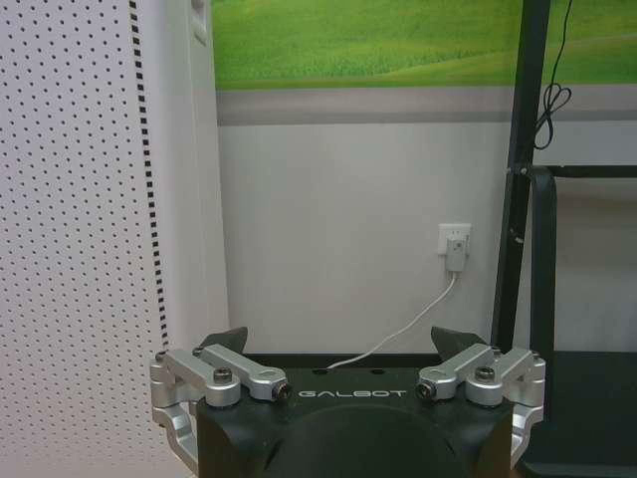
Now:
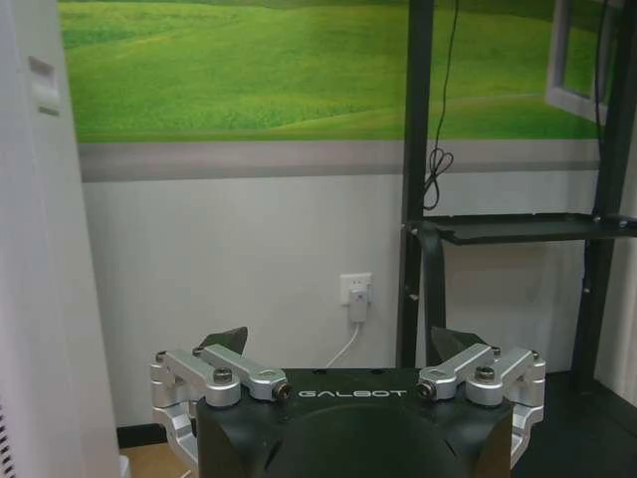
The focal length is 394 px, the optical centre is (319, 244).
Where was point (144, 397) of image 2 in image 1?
[249, 328]
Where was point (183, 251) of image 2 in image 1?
[291, 192]
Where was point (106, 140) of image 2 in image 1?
[231, 88]
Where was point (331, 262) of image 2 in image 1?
[431, 210]
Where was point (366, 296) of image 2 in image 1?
[465, 247]
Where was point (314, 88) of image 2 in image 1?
[422, 34]
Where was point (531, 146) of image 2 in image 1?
out of view
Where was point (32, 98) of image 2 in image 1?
[191, 24]
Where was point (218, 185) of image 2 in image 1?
[326, 130]
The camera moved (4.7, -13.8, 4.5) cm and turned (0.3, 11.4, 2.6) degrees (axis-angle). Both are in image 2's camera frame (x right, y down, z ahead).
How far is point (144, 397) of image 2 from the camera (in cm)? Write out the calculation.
Match in image 1: (249, 328)
Lens distortion: small
Corrected for the turn = (249, 328) rotated by (-0.3, -11.4, -2.6) degrees = (168, 340)
Disparity in y = 340 - 397 = -57 px
Pixels from centre = 340 - 244 = 96 px
Depth = (focal length * move down - pixels from centre * move ahead) / disparity = (394 * (-13.8) - 96 * 4.5) / (-57) = (-5437.2 - 432) / (-57) = -5869.2 / (-57) = 103.0 cm
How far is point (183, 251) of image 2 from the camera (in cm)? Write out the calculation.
Match in image 1: (291, 192)
Lens distortion: small
Corrected for the turn = (291, 192) rotated by (-0.3, -11.4, -2.6) degrees = (208, 195)
Disparity in y = 195 - 251 = -56 px
Pixels from centre = 195 - 244 = -49 px
Depth = (focal length * move down - pixels from centre * move ahead) / disparity = (394 * (-13.8) - (-49) * 4.5) / (-56) = (-5437.2 - (-220.5)) / (-56) = -5216.7 / (-56) = 93.2 cm
